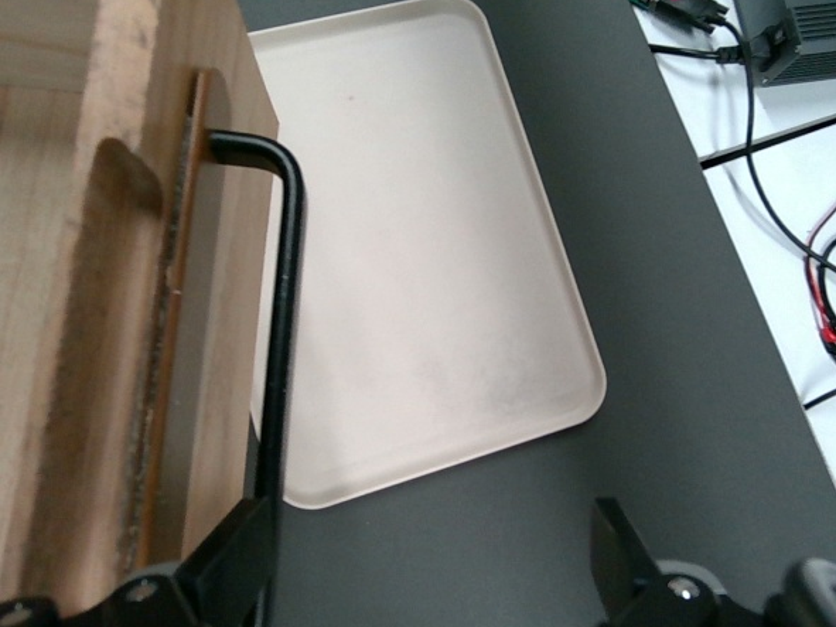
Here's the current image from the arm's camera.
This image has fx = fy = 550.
To be level with the handle at [283, 334], the gripper must still advance 1.0 cm.
To be level with the tray at [426, 263], the gripper must still advance 29.5 cm.
The left/right displacement of the drawer at [84, 334] relative to the tool tip is 7.3 cm to the left.
